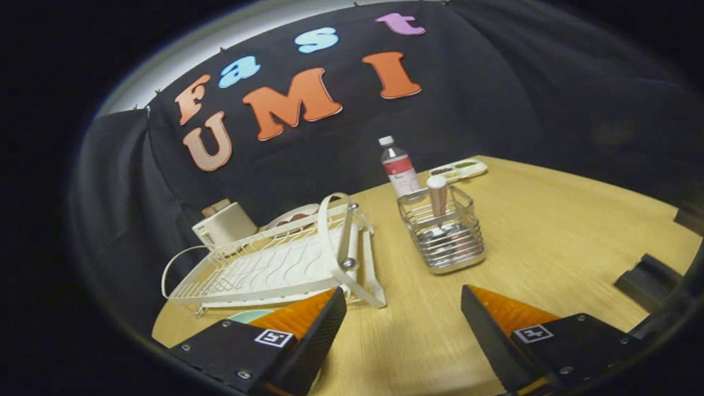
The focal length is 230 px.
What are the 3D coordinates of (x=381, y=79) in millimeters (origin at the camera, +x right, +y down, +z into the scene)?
(81, -471, 689)

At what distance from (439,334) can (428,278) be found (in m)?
0.09

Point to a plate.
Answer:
(290,217)

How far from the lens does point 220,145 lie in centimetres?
81.3

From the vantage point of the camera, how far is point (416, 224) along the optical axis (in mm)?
226

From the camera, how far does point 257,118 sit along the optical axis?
76.9 cm

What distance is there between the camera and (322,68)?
2.280 feet

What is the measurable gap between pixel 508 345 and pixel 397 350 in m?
0.12

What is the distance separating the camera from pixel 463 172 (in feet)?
1.73

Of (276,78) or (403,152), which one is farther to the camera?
(276,78)

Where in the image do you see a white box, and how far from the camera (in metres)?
(224, 224), 0.637 metres

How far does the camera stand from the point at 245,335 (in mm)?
73

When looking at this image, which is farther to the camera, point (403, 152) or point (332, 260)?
point (403, 152)

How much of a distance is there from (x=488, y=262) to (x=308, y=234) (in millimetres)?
400

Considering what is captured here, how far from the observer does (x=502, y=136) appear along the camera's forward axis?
2.255 feet

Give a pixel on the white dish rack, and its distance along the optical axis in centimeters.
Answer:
(270,266), 41.1 centimeters

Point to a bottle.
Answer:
(397, 164)

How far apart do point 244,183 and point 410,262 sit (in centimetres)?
78.6

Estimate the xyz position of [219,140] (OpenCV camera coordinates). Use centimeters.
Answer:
(-55.8, -27.3, 80.7)

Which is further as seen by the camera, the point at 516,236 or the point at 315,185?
the point at 315,185

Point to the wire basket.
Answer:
(444, 235)

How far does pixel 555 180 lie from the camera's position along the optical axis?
1.024 ft
